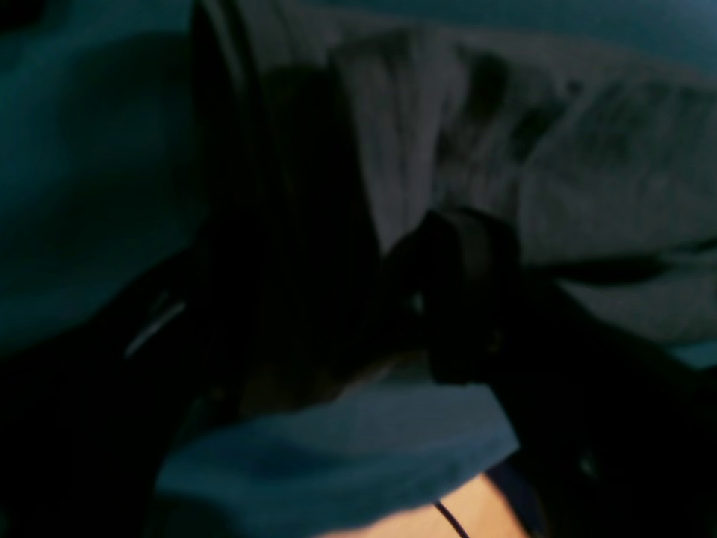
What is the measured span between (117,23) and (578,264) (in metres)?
0.164

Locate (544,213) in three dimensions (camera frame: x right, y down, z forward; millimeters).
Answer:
(68, -20, 149)

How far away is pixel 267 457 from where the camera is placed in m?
0.116

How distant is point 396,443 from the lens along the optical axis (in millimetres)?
130

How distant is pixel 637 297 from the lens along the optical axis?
165 millimetres

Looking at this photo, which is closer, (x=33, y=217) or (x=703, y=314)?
(x=33, y=217)

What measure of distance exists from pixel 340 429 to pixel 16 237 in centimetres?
9.5

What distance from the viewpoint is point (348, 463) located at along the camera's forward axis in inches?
4.88

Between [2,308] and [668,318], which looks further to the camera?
[668,318]

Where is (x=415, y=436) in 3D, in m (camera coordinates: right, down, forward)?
(0.019, 0.055, 0.132)

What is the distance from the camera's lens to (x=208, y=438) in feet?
0.374

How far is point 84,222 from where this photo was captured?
91 mm

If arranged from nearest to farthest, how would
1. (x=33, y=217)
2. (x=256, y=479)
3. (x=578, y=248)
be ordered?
(x=33, y=217) < (x=256, y=479) < (x=578, y=248)

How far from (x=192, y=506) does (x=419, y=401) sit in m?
0.075

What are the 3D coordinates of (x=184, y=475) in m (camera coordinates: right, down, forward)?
(-0.051, 0.061, 0.117)

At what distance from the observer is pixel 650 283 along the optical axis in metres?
0.166

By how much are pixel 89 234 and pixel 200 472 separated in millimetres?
73

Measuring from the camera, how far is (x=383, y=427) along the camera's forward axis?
0.127 metres

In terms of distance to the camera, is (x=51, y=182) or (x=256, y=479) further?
(x=256, y=479)

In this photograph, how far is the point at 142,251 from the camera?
3.81 inches

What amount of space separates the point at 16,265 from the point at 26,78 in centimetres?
4.2

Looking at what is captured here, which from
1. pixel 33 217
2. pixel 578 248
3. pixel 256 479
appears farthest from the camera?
pixel 578 248

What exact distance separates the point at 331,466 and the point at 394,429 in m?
0.023
